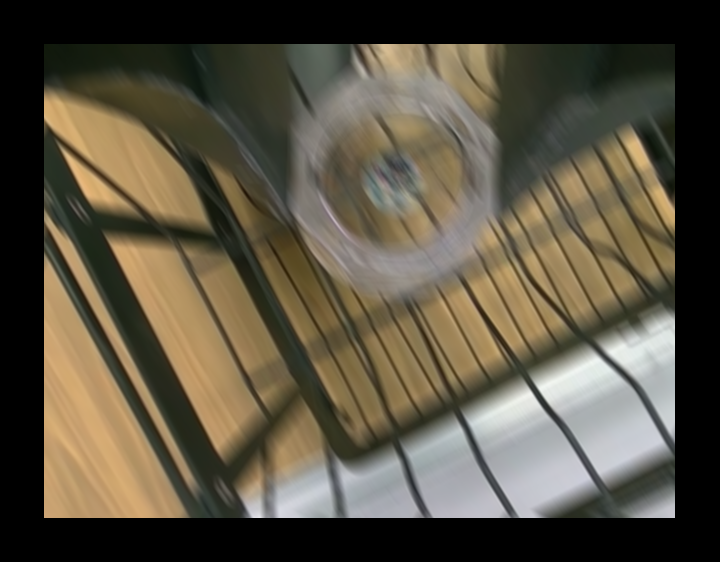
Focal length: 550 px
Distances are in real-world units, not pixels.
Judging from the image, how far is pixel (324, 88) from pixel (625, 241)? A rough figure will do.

Approximately 24 cm

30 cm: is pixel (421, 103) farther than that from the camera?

No

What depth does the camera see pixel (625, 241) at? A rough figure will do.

Approximately 38 cm

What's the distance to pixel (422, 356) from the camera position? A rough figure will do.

Approximately 39 cm

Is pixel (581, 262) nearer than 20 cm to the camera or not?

No

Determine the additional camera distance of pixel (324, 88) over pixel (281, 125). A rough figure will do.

Approximately 13 cm

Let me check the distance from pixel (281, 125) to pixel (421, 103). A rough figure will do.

Approximately 3 cm

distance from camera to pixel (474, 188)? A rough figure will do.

Approximately 13 cm

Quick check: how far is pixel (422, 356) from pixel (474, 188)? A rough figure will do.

Approximately 27 cm

